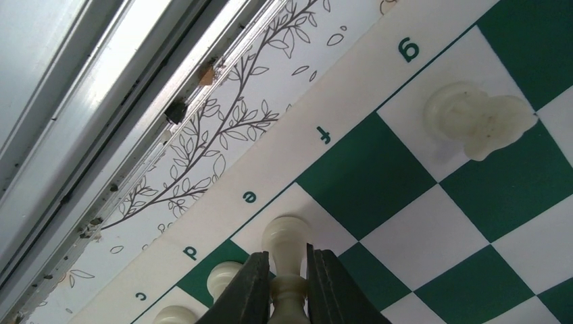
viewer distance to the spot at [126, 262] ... 126mm
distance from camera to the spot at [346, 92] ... 94mm
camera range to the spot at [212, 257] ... 122mm
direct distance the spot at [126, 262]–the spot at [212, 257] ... 39mm
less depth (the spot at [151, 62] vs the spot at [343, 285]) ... The spot at [343, 285]
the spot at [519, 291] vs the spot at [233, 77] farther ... The spot at [519, 291]
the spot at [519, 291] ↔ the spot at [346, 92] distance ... 115mm
